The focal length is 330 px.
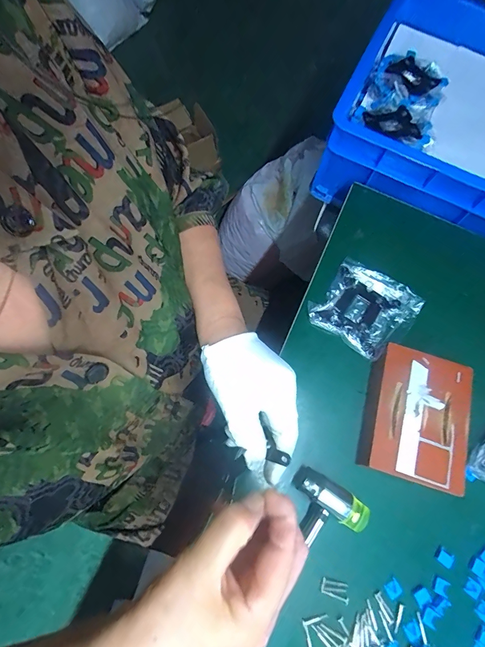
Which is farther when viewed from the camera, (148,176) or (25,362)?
(148,176)

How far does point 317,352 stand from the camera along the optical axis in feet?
1.333

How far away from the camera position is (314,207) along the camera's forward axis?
84.0 centimetres

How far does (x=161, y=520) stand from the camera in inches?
19.40

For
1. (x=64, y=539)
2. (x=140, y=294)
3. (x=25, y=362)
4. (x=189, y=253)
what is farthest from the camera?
(x=64, y=539)

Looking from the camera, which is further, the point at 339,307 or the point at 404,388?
the point at 339,307

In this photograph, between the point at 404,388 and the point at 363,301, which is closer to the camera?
the point at 404,388

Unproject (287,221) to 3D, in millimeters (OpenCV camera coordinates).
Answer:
(125, -281, 917)

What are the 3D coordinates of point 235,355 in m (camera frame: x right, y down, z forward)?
(-0.006, 0.029, 0.299)

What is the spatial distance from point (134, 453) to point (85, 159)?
0.839 ft

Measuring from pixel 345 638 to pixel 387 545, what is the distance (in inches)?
3.56

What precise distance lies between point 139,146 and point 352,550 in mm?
418

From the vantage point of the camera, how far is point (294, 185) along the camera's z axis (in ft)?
2.875

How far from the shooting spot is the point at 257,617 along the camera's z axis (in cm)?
19.7

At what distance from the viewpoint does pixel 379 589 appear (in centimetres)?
32.7

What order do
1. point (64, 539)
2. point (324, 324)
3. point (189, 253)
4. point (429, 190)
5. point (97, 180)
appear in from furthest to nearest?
point (64, 539), point (429, 190), point (324, 324), point (189, 253), point (97, 180)

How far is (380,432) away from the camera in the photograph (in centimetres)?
34.6

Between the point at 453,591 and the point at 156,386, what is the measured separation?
35.8cm

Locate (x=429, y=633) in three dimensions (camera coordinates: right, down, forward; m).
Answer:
(0.180, 0.297, 0.318)

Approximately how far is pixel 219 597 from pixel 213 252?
30.9cm

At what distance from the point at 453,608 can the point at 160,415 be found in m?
0.353

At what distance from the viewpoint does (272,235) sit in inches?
37.89

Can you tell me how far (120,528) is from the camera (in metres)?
0.490
